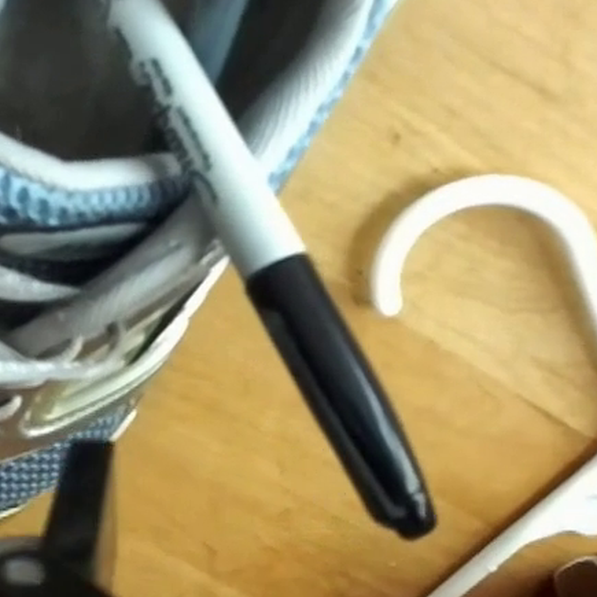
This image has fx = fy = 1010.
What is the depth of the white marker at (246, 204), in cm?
17.8
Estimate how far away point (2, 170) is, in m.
0.167
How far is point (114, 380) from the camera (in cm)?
24.1
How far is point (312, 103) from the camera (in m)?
0.183
